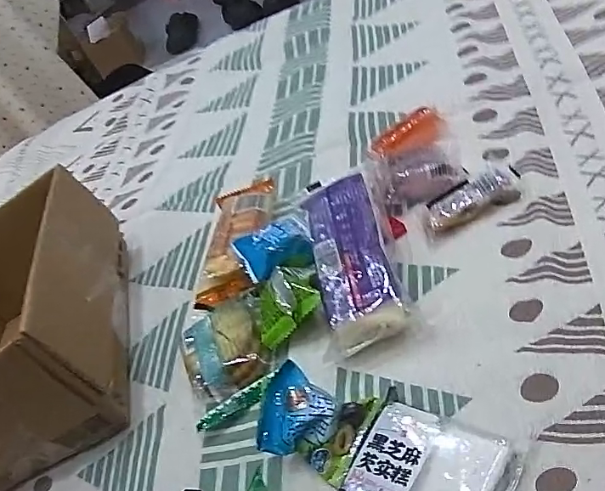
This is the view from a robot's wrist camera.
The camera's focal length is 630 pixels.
- Estimate the real-world distance between the surface at (153, 366) and the surface at (30, 229). Roughly is fine.
- ~18 cm
- What's nearer the camera in this picture, the surface at (258, 122) or the surface at (544, 357)?
- the surface at (544, 357)
- which one is more distant the surface at (153, 366) or the surface at (258, 117)
- the surface at (258, 117)
- I'm trying to figure out how much farther back the surface at (30, 229) is than the surface at (274, 414). Any idea? Roughly is fine.
- ~18 cm
- What's the distance from my viewpoint to the surface at (36, 228)? Roughly is fine.
- ~48 cm
- How much distance lies between the surface at (544, 357) and the surface at (258, 122), point to point? Roughly is fine.
- ~37 cm
